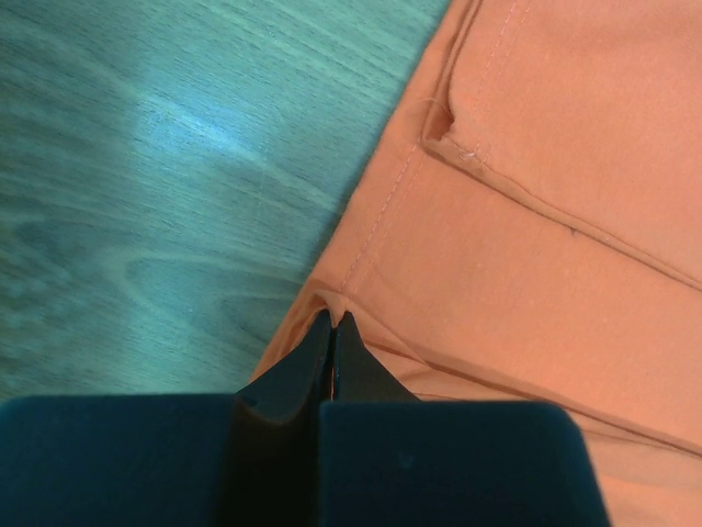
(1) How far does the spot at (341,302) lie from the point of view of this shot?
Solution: 6.3 inches
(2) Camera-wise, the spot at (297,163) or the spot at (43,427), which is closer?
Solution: the spot at (43,427)
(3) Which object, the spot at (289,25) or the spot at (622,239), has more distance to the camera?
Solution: the spot at (622,239)
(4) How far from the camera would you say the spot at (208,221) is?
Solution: 5.9 inches
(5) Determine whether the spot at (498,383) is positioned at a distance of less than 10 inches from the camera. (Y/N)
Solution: Y
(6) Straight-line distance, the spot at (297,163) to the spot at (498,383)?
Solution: 4.8 inches
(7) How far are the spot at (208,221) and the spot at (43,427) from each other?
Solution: 4.9 inches
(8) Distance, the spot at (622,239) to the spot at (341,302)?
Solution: 4.8 inches
